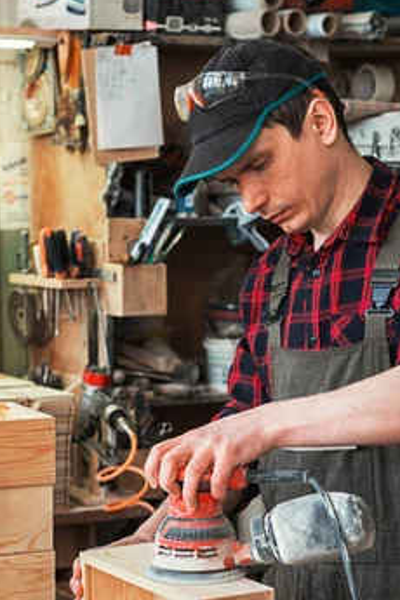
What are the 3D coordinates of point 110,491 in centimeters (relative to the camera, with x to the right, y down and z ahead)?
(-28, 60, 472)

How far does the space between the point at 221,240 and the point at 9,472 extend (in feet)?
8.65

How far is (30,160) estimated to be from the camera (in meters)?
5.35

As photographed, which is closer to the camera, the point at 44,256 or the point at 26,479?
the point at 26,479

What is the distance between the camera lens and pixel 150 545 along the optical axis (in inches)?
94.6

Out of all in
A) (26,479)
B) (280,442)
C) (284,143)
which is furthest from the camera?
(26,479)

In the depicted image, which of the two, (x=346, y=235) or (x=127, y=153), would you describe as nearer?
(x=346, y=235)

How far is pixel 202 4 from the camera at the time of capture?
494cm

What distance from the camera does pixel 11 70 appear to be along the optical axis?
17.4 ft

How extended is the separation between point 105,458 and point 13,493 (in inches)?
60.7

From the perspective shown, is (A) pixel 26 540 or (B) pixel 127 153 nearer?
(A) pixel 26 540

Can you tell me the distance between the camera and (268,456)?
2649 mm

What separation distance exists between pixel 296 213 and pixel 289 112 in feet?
0.60

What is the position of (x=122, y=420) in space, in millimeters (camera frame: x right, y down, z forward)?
(-230, 357, 4460)

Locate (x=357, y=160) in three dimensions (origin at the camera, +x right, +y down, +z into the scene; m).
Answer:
(0.27, -0.24, 2.58)

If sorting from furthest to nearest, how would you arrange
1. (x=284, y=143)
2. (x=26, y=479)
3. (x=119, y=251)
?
(x=119, y=251) → (x=26, y=479) → (x=284, y=143)

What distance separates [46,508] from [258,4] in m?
2.43

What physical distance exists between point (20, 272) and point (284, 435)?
10.7 feet

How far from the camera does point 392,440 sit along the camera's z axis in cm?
212

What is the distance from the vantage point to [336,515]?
203 cm

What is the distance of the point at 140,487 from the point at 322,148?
271cm

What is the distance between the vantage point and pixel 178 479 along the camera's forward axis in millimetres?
2086

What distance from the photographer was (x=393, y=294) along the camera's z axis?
97.4 inches
